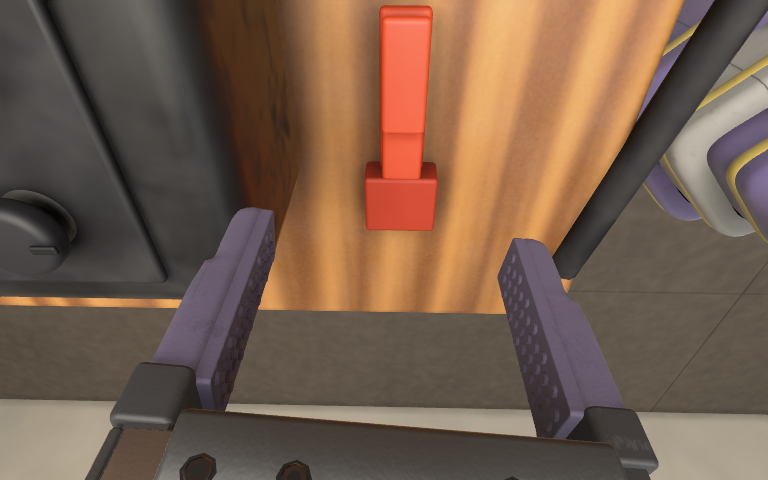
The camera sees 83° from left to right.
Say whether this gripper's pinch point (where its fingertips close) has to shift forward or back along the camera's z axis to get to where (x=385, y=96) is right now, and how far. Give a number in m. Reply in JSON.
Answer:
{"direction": "forward", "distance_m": 0.117}

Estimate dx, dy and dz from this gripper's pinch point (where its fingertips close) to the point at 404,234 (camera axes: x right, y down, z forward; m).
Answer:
(0.014, -0.006, 0.224)

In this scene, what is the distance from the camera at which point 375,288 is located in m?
0.396

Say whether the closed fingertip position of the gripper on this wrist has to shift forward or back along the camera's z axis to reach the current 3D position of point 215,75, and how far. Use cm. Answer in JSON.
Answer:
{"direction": "forward", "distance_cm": 2.7}

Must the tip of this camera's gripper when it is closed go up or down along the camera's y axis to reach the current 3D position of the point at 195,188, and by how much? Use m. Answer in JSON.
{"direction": "up", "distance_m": 0.022}

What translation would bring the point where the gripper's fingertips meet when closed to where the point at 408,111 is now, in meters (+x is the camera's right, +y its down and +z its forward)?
(0.012, -0.076, 0.123)

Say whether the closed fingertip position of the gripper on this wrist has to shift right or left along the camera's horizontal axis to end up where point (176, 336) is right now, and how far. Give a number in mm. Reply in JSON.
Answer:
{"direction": "left", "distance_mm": 43}

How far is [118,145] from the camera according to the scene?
0.529 feet

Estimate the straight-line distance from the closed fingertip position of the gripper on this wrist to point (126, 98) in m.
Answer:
0.106

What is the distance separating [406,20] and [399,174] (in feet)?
0.316

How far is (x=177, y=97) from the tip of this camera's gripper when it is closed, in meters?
0.092

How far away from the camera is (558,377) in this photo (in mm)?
92

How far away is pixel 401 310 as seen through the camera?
416 millimetres

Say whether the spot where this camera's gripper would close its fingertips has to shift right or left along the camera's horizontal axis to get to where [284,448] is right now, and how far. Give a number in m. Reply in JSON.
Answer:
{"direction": "left", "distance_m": 0.017}

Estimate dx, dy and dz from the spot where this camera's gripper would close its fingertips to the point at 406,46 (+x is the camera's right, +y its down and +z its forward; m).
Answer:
(0.010, -0.104, 0.100)

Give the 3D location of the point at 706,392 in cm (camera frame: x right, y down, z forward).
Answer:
(137.4, 65.0, 185.2)

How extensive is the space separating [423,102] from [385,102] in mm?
22

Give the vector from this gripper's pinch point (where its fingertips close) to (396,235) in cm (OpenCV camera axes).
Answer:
(0.8, -0.5, 22.5)

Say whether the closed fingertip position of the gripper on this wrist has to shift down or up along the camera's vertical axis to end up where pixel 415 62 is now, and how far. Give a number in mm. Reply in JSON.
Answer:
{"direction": "up", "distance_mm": 97}
